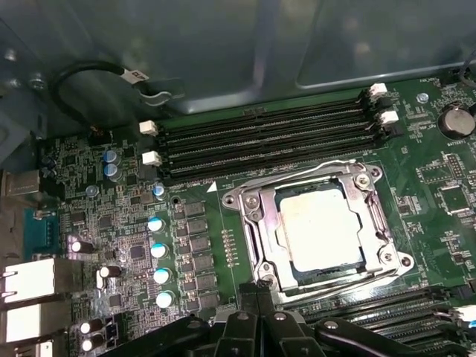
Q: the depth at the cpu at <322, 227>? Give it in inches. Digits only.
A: 7
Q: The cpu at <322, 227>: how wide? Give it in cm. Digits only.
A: 4
